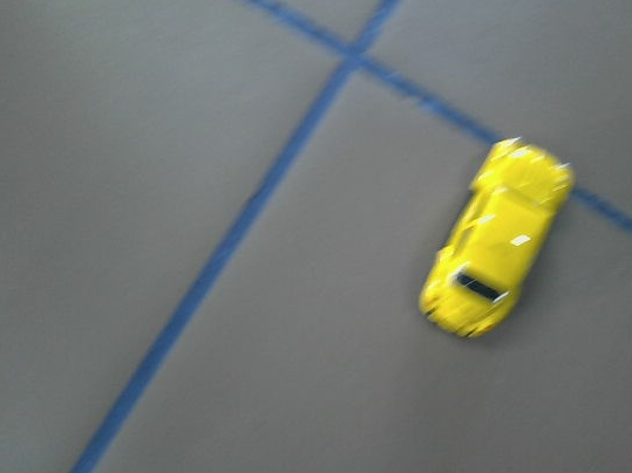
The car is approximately 1.9 inches in width.
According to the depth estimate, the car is 12.5 inches from the camera.
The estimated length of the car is 4.8 inches.
